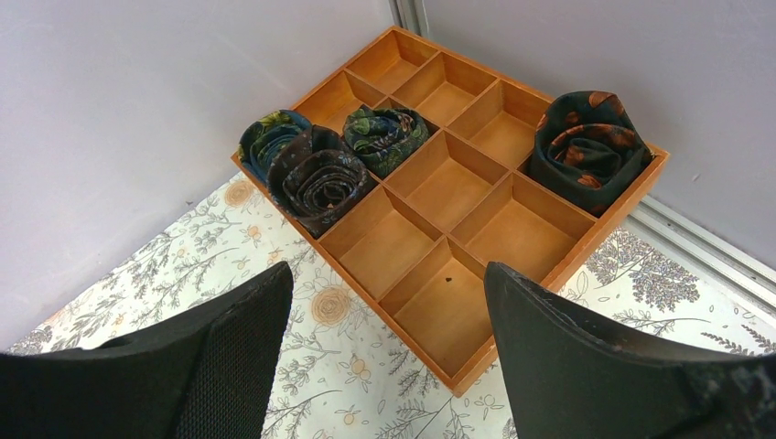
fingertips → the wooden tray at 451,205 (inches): 10
